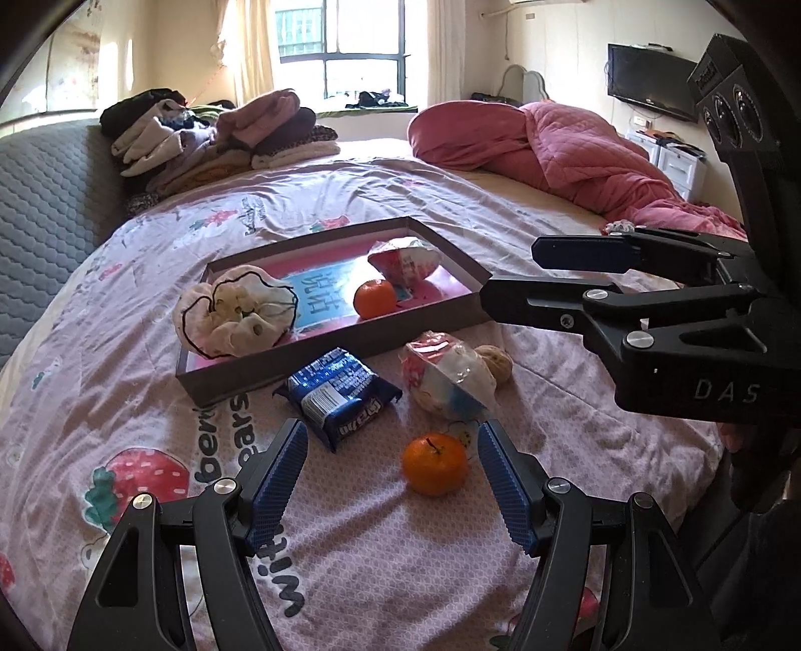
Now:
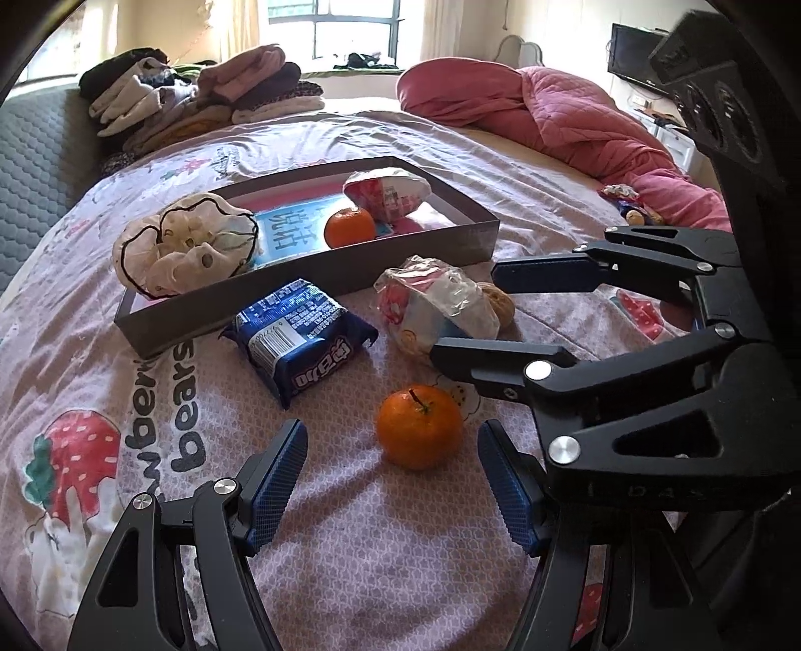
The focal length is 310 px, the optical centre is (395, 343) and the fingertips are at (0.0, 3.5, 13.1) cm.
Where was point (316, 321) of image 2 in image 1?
[354, 385]
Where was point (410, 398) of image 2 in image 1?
[427, 444]
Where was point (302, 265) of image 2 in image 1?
[338, 335]
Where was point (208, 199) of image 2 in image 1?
[251, 272]
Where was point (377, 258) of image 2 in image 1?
[398, 325]
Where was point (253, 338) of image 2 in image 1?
[304, 398]
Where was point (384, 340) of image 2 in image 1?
[407, 396]
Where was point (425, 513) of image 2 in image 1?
[439, 528]
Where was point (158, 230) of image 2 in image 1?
[211, 299]
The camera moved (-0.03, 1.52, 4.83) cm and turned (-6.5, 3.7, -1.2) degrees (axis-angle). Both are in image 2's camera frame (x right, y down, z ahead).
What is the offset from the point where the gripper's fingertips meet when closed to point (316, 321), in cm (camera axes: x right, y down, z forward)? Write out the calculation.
Same point in image 1: (354, 385)
Lens distortion: small
Without the rotation = (354, 385) rotated by (6.5, -3.7, 1.2) degrees = (333, 349)
Disparity in y = 349 - 321 = 28 px
Pixels from centre = 349 - 343 = 6 px
Depth = (focal length * move down - pixels from centre * move ahead) / disparity = (310 * 1.52 - 6 * 4.83) / 28 = (471.2 - 28.98) / 28 = 442.22 / 28 = 15.8 cm
Right of the camera ~ -4.2 cm
Down from the camera ~ -1.2 cm
Offset = (right, down, depth) - fingertips = (-4.2, -1.2, 15.8) - (0.0, 3.5, 13.1) = (-4.2, -4.7, 2.7) cm
Between the fingers? no
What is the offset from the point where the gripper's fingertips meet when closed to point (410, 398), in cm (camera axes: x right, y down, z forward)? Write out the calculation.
Same point in image 1: (427, 444)
Lens distortion: small
Without the rotation = (427, 444) rotated by (6.5, -3.7, 1.2) degrees = (405, 406)
Disparity in y = 406 - 398 = 8 px, too small to triangulate
Depth by eye ~ 13.1 cm
Right of the camera = (x - centre x) * depth / focal length = (410 - 395) * 13.1 / 310 = 0.6 cm
Down from the camera = (y - centre y) * depth / focal length = (398 - 343) * 13.1 / 310 = 2.3 cm
Offset = (right, down, depth) - fingertips = (0.6, 2.3, 13.1) - (0.0, 3.5, 13.1) = (0.6, -1.2, 0.0) cm
Between the fingers? maybe
